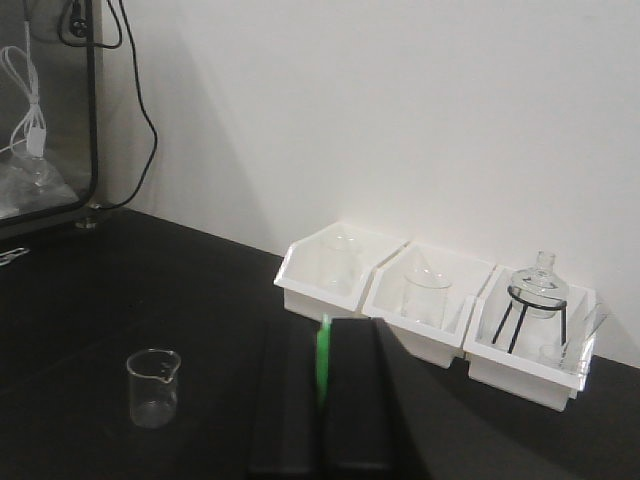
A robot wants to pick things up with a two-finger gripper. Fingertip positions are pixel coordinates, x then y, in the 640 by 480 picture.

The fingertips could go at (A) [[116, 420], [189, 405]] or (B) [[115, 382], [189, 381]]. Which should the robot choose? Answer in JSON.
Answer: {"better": "B", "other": "misses"}

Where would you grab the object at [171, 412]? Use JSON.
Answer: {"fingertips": [[116, 387], [188, 380]]}

